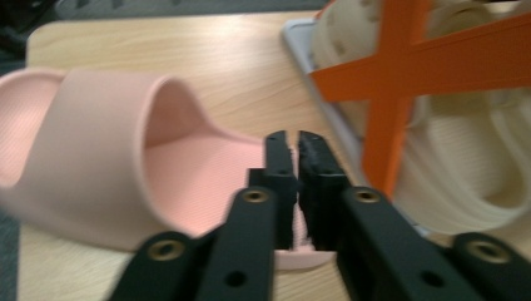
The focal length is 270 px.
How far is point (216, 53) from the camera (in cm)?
27.9
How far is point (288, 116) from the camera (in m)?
0.26
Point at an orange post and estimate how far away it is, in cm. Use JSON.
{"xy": [475, 59], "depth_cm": 13.5}
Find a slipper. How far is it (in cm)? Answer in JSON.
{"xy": [124, 168], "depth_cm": 12.9}
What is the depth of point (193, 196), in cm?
18.0
